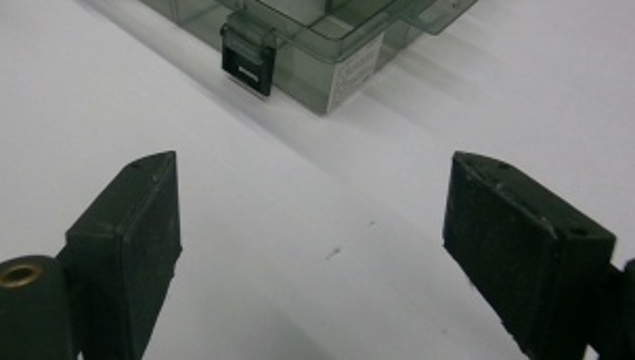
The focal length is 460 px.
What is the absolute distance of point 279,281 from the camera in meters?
0.15

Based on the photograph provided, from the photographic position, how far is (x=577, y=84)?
0.756ft

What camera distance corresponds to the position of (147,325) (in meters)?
0.08

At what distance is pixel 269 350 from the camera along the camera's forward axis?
140mm

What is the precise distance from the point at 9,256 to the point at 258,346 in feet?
0.29

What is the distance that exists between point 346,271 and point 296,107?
0.257 ft

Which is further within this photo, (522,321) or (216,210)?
(216,210)

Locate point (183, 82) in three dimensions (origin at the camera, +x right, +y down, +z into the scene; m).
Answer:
(-0.062, -0.045, 0.203)

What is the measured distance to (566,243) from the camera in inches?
2.76

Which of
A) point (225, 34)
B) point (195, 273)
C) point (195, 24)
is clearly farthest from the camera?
point (195, 24)

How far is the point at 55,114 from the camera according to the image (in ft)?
0.60

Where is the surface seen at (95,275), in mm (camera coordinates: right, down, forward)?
(-33, 14, 66)

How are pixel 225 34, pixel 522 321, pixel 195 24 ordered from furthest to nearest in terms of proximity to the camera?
1. pixel 195 24
2. pixel 225 34
3. pixel 522 321

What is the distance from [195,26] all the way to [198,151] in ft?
0.24

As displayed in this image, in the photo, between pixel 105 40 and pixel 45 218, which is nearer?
pixel 45 218

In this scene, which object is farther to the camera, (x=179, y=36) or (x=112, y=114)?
(x=179, y=36)

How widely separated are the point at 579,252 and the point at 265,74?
0.465 ft

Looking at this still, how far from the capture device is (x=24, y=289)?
5.9cm

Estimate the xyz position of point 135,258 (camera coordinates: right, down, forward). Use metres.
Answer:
(-0.029, 0.012, 0.070)

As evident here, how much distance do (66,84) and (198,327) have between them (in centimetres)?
13.0

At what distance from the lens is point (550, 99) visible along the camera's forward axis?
0.729 ft

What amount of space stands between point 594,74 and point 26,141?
10.48 inches

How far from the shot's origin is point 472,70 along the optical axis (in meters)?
0.23
